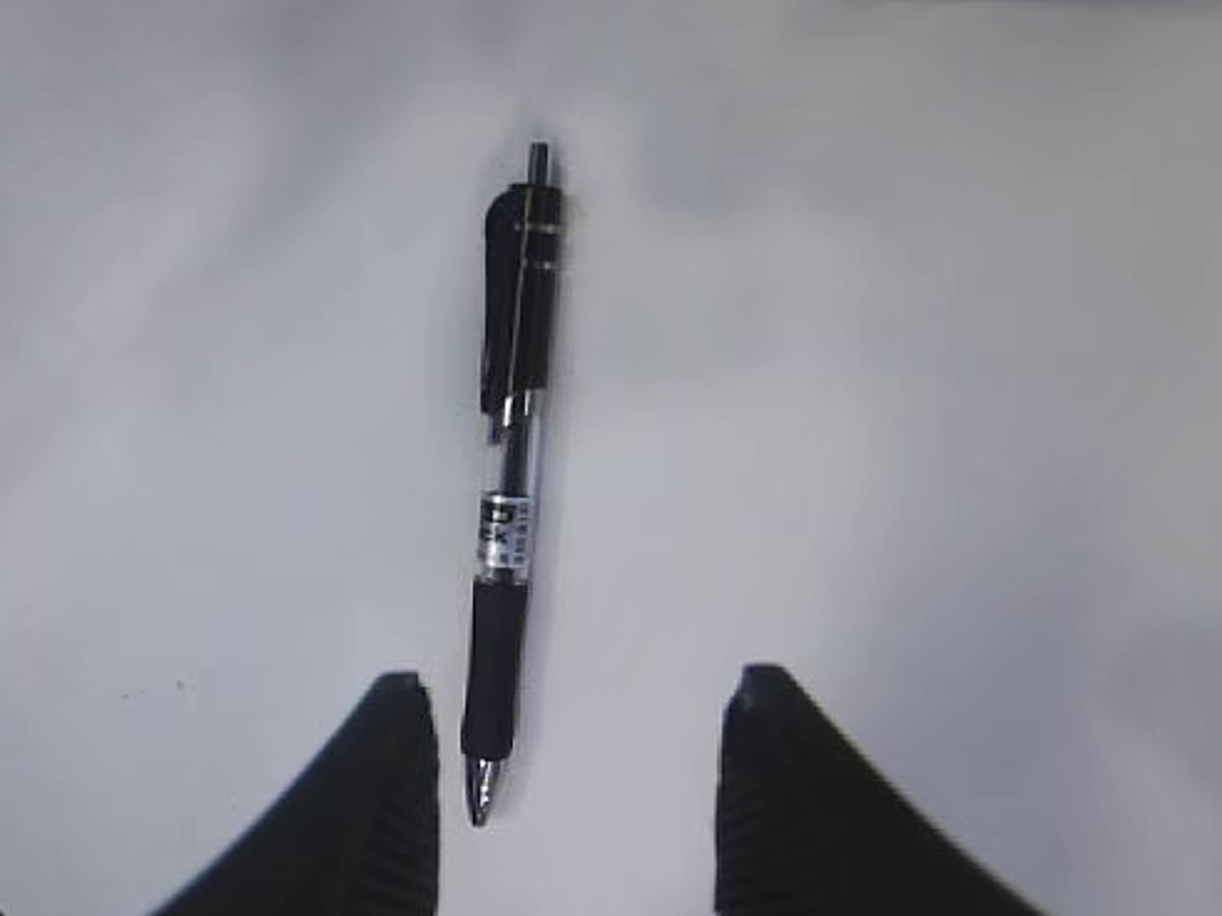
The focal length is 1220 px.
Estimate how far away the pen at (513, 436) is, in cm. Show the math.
True size ≈ 13.2 cm
Endpoints: (496, 791), (526, 179)
Apparent size = √((526 − 496)² + (791 − 179)²) = 613 px
Distance from the camera = focal length × true size ÷ apparent size = 1220 × 13.2 ÷ 613 = 26.3 cm
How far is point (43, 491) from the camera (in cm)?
29.1
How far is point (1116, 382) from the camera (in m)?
0.246
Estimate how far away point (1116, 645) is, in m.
0.249
